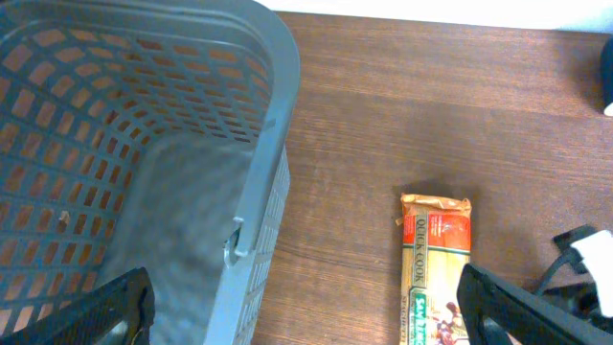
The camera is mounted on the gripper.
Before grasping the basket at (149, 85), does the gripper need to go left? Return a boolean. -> true
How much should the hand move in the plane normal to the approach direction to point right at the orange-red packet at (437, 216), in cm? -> right: 17.2 cm / down: 15.9 cm
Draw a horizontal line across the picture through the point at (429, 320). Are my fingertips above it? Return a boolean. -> true
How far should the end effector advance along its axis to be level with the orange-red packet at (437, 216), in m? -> roughly 0.273 m
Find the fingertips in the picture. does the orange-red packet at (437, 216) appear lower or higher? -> higher
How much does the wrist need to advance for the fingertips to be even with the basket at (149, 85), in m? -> roughly 0.290 m
